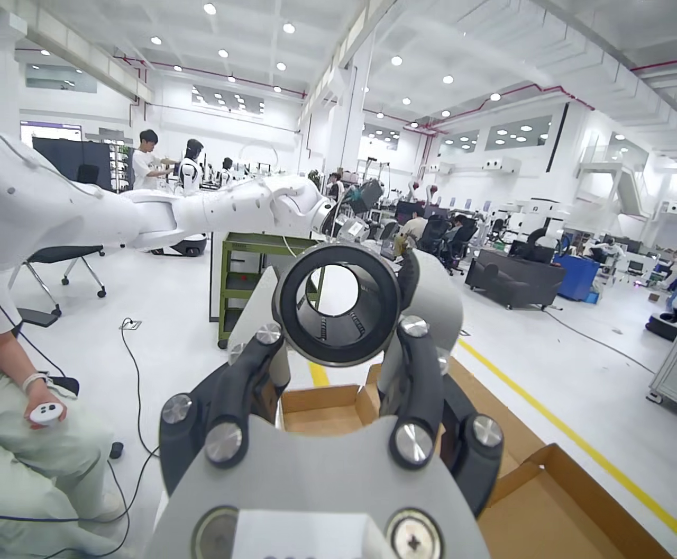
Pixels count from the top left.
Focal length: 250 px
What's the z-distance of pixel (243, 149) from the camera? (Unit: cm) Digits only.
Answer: 582.1
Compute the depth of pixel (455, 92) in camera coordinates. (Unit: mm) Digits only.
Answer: 4790
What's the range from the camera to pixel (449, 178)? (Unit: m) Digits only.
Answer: 6.140
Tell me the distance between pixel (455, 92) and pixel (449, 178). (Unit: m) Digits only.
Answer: 1.903
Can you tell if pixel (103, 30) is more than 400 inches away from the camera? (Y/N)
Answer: N.
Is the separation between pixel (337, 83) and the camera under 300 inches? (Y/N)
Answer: Y.
